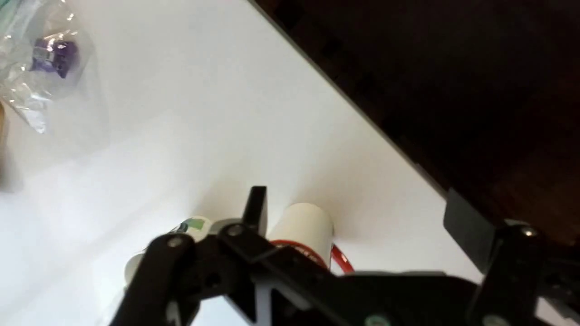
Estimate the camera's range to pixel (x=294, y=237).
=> 34.0 centimeters
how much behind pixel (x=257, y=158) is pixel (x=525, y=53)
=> 61.6 centimeters
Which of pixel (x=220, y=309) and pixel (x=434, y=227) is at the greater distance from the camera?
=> pixel (x=220, y=309)
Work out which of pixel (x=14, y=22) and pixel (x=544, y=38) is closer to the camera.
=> pixel (x=14, y=22)
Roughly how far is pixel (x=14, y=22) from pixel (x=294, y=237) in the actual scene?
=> 45.8 centimeters
